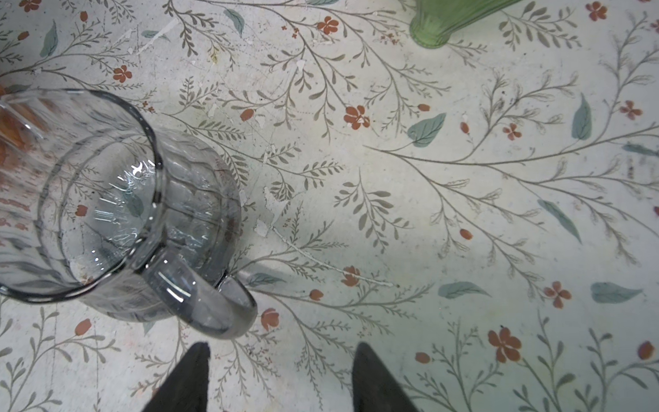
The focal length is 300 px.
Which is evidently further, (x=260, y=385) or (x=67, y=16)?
(x=67, y=16)

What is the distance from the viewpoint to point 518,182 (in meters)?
0.226

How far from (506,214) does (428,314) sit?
0.083 meters

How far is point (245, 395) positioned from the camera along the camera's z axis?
0.177 m

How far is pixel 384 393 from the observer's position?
0.078 metres

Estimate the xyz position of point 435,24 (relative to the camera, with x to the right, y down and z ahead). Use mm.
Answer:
(69, -116, 209)

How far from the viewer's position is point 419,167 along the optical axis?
0.218m

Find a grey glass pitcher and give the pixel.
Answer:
(93,193)

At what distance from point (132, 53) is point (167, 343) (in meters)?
0.200

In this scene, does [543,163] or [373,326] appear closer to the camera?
[373,326]

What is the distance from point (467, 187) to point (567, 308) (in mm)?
89

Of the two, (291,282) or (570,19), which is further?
(570,19)

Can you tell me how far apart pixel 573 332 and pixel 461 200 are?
96 mm

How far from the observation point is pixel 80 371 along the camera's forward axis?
0.539 ft

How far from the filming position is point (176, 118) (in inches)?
7.86

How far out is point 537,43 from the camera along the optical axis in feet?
0.817

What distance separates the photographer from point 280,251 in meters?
0.194

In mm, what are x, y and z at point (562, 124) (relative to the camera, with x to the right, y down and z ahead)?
(162, -55, 238)
